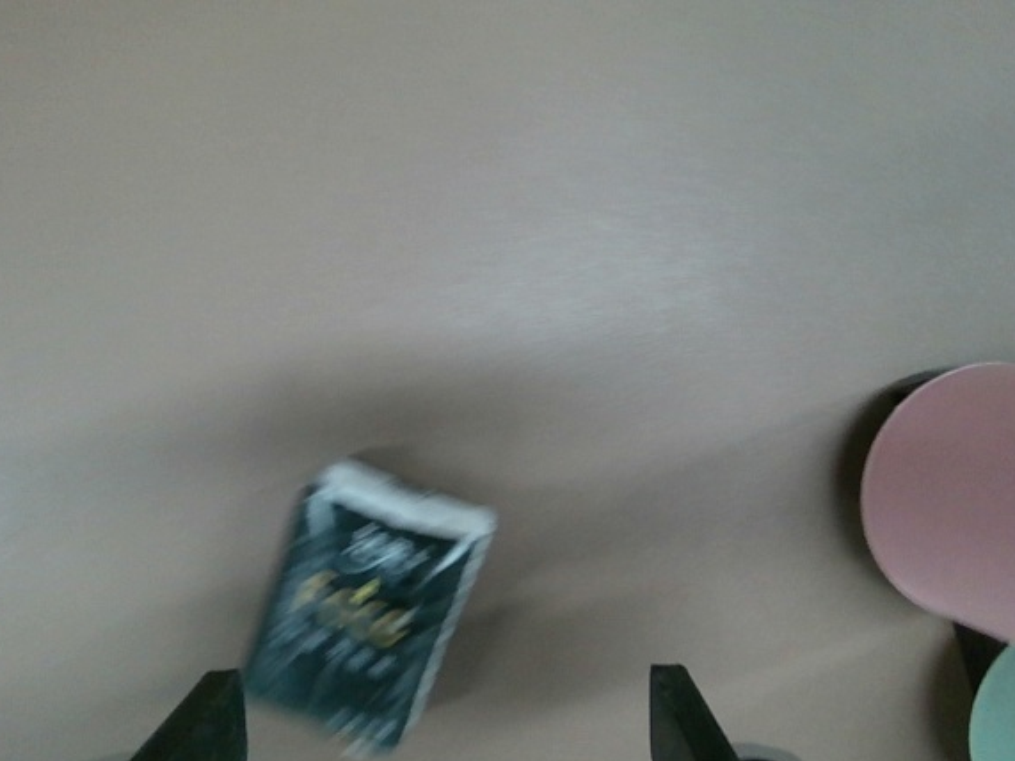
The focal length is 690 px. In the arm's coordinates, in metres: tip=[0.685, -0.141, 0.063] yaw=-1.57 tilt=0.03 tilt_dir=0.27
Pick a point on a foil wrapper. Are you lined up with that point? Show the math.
Foil wrapper: at (372, 607)
Going straight down, the gripper lands at: (456, 619)
Gap right in the image ≈ -0.025 m
Gap up in the image ≈ 0.005 m
Image right, in the arm's axes = (cos(yaw), sin(yaw)) = (cos(-1.57), sin(-1.57)) = (0.001, -1.000)
Image up, in the arm's axes = (-sin(yaw), cos(yaw)) = (1.000, 0.001)
Move = gap right * image right + gap up * image up = -0.025 * (0.001, -1.000) + 0.005 * (1.000, 0.001) = (0.005, 0.025) m
New position = tip + move = (0.685, -0.141) + (0.005, 0.025) = (0.690, -0.116) m
Distance to move = sqrt(0.005^2 + 0.025^2) = 0.025 m
Lined up (within 0.02 m)? 0.025 >= 0.02, so no
